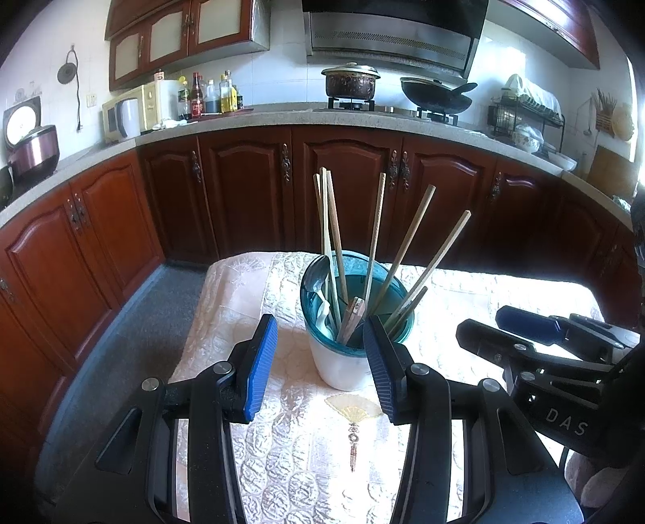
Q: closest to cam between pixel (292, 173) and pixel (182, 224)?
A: pixel (292, 173)
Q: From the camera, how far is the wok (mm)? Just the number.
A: 759
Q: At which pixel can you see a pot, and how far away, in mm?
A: (350, 83), 794 mm
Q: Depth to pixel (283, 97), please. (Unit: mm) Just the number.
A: 1163
